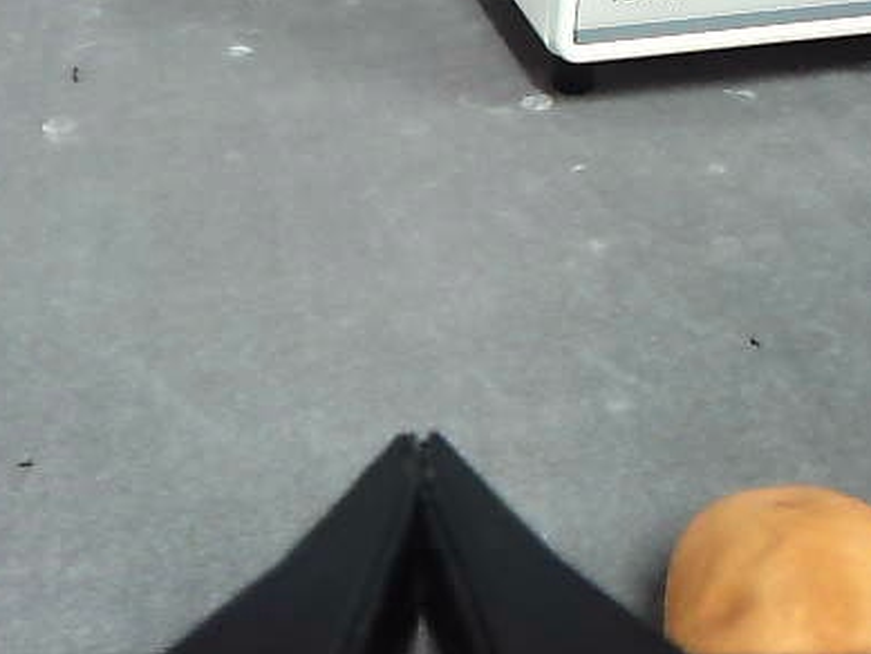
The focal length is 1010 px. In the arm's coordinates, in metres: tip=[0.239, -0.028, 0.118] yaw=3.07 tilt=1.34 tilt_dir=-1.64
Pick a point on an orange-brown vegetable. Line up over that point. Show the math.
Orange-brown vegetable: at (829, 576)
Going straight down, the gripper lands: below the picture
Error right in the picture ≈ 0.072 m
Error up in the picture ≈ 0.034 m
Picture right, in the arm's axes = (cos(yaw), sin(yaw)) = (cos(3.07), sin(3.07)) = (-0.997, 0.072)
Picture up, in the arm's axes = (-sin(yaw), cos(yaw)) = (-0.072, -0.997)
Move = error right × picture right + error up × picture up = 0.072 × (-0.997, 0.072) + 0.034 × (-0.072, -0.997) = (-0.074, -0.029) m
New position = tip + move = (0.239, -0.028) + (-0.074, -0.029) = (0.165, -0.057) m
Length of the move = √((-0.074)² + (-0.029)²) = 0.079 m
Already lined up (within 0.02 m)? 0.079 ≥ 0.02, so no
